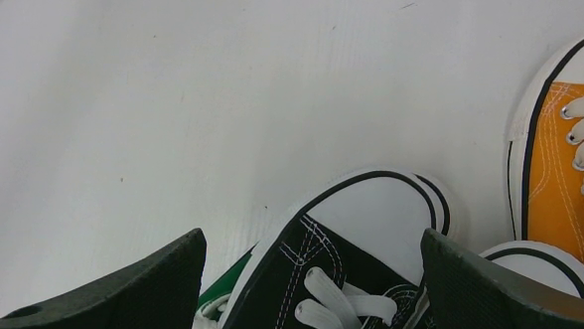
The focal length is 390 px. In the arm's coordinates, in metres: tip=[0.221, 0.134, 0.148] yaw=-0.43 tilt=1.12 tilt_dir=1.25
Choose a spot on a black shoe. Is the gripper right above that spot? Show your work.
Black shoe: at (328, 292)
Where the gripper would land: (330, 247)
Offset right in the picture ≈ 0.001 m
Offset up in the picture ≈ -0.021 m
Picture right, in the arm's axes = (cos(yaw), sin(yaw)) = (cos(-0.43), sin(-0.43)) = (0.909, -0.417)
Picture up, in the arm's axes = (-sin(yaw), cos(yaw)) = (0.417, 0.909)
Move = offset right × picture right + offset up × picture up = 0.001 × (0.909, -0.417) + (-0.021) × (0.417, 0.909) = (-0.008, -0.020) m
Goal = tip + move = (0.221, 0.134) + (-0.008, -0.020) = (0.213, 0.114) m
Length of the move = √((-0.008)² + (-0.020)²) = 0.022 m
Lined up (within 0.02 m)? 0.022 ≥ 0.02, so no
